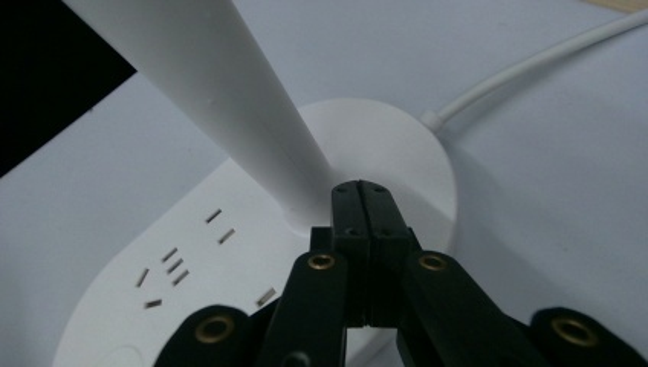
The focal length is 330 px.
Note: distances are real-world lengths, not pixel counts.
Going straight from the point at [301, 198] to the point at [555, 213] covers 0.098 m.
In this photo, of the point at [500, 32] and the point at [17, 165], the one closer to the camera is the point at [500, 32].
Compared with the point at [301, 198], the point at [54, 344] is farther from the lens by 0.070 m.
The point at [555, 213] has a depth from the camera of 0.126 m.
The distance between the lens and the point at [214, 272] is 0.127 m.
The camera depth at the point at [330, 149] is 0.138 m.
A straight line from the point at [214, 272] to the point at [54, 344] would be 0.122 m long.
